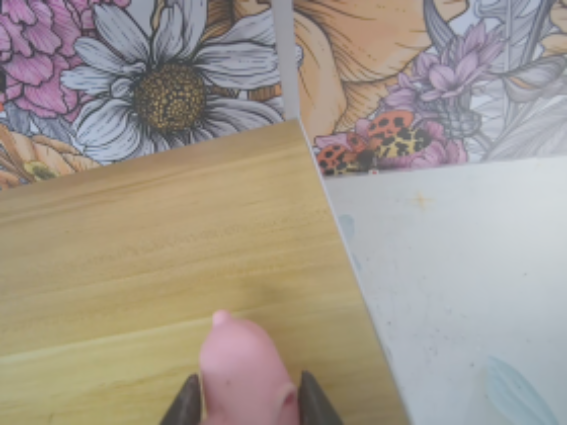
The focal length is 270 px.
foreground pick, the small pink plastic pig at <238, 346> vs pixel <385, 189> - the small pink plastic pig at <238, 346>
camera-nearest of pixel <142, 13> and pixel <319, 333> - pixel <319, 333>
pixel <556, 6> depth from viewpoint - 0.300 m
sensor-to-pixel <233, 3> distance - 0.279 m
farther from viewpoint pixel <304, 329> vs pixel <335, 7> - pixel <335, 7>
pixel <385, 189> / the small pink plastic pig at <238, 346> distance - 0.341 m
